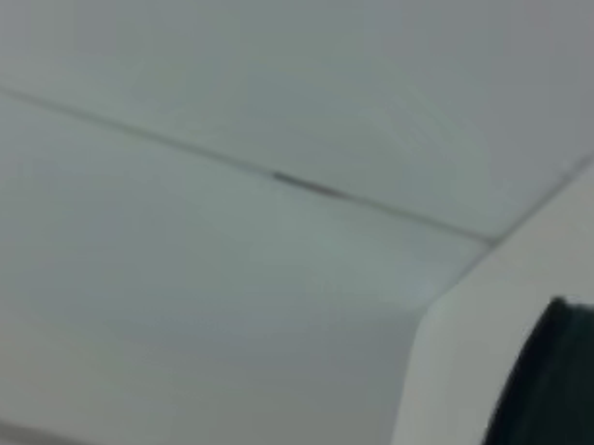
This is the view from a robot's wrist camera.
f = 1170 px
3D dist the point at [178, 428] to the point at [207, 428] = 4.3 centimetres
the point at [389, 169] z distance from camera = 68.6 centimetres
camera depth of the point at [455, 148] = 65.0 centimetres
the point at [207, 428] depth from viewpoint = 124.5 centimetres
direct distance the point at [213, 238]–the point at [389, 169] = 17.9 centimetres
the point at [355, 430] z-depth = 113.6 centimetres
real distance the point at [355, 430] to the point at [455, 148] = 54.5 centimetres
closer: the point at [536, 356] or the point at [213, 238] = the point at [536, 356]
